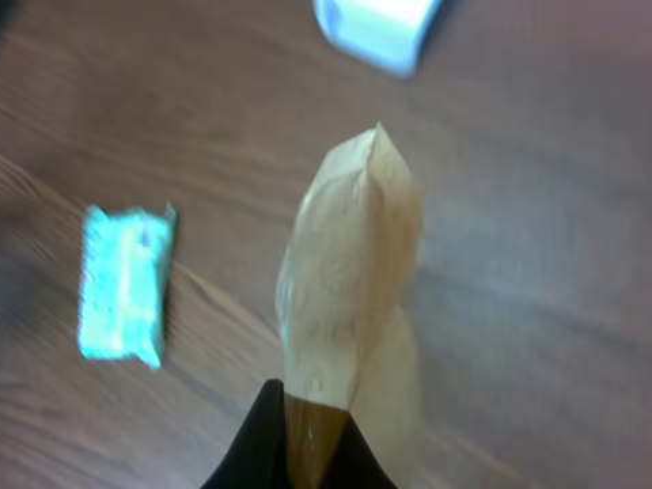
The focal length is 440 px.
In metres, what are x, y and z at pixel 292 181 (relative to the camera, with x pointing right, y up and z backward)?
(-0.028, 0.052, -0.362)

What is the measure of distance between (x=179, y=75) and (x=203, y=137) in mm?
67

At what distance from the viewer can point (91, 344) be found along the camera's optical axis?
0.345 metres

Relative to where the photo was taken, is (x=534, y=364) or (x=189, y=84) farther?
(x=189, y=84)

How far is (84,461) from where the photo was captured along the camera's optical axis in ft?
1.193

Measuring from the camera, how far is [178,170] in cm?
38.3

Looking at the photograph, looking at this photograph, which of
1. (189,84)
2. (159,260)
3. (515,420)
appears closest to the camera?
(515,420)

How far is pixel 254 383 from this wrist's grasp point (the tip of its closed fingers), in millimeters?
267

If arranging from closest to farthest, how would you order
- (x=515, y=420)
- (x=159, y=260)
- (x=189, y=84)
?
(x=515, y=420), (x=159, y=260), (x=189, y=84)

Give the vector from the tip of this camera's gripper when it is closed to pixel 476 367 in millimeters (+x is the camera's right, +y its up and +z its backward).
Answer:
(110, -53, -223)

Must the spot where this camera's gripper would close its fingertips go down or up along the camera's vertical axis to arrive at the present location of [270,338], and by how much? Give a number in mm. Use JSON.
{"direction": "down", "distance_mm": 40}

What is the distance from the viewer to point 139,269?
0.350 meters

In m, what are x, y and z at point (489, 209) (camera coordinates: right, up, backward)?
(0.121, 0.026, -0.331)

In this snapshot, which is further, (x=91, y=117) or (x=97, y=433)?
(x=91, y=117)

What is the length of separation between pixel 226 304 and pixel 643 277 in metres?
0.305

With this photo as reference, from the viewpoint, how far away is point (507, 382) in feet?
1.026

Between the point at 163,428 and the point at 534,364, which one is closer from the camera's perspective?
the point at 534,364

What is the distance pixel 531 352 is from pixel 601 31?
0.244m

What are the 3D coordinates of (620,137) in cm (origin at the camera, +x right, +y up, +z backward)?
(21.1, 7.7, -32.1)

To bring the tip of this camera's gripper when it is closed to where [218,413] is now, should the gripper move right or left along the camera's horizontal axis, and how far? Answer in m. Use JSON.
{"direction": "left", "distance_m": 0.083}

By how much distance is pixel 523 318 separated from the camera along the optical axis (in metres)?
0.316

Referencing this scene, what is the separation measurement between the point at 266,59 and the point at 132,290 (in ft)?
0.742

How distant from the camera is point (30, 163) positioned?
0.413 meters

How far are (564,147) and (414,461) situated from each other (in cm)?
25.3

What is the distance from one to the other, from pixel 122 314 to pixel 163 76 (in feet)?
0.712

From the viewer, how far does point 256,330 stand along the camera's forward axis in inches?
13.82

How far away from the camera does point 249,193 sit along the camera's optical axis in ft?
1.207
